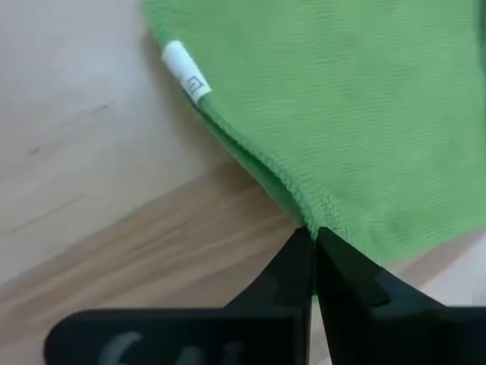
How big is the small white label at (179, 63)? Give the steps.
Actual size ≈ 2.3 cm
Edges: (167, 44), (202, 96)
Size in the image = √((202 − 167)² + (96 − 44)²) = 63 px
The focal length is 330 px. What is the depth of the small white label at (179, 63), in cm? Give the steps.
Distance = focal length × actual size / size in the image = 330 × 2.3 / 63 = 12.0 cm
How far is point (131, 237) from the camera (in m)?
0.127
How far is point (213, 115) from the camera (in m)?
0.125
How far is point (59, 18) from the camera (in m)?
0.115
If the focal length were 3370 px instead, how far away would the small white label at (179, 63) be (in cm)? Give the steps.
Distance = focal length × actual size / size in the image = 3370 × 2.3 / 63 = 123.0 cm
